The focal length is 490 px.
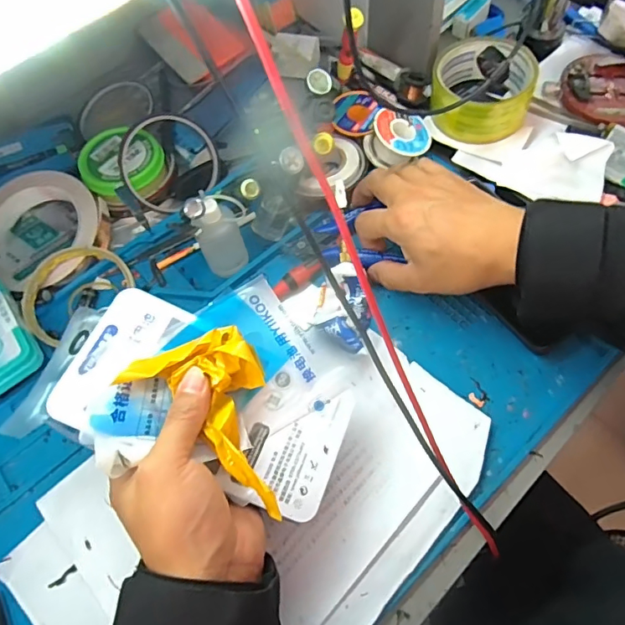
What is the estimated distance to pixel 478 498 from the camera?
1.089 feet

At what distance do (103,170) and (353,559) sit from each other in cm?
37.6

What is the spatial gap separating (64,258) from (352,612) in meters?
0.34

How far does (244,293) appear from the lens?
1.104 ft

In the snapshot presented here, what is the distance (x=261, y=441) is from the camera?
1.015ft

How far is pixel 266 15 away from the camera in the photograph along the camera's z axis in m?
0.53

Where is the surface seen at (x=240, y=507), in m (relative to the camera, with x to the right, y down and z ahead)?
(-0.041, 0.113, 0.288)

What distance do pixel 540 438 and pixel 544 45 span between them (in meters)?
0.38

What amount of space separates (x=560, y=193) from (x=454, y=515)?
27.5 centimetres

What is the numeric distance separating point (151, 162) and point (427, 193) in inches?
9.85

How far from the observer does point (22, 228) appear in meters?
0.45

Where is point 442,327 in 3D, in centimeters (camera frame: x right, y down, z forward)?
(10.7, 1.2, 39.2)

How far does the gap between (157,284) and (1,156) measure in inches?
8.61

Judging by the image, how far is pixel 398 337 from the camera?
1.281ft

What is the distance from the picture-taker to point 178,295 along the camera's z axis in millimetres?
420

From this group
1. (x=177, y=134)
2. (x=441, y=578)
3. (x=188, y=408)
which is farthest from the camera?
(x=177, y=134)

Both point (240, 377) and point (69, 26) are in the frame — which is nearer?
point (69, 26)

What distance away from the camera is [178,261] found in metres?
0.44

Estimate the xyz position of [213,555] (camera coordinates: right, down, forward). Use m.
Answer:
(-0.050, 0.123, 0.253)

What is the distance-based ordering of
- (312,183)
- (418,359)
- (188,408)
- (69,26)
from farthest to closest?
(312,183) → (418,359) → (188,408) → (69,26)

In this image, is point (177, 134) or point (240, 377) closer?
point (240, 377)

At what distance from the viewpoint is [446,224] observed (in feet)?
1.08

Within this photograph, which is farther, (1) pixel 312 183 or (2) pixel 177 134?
(2) pixel 177 134
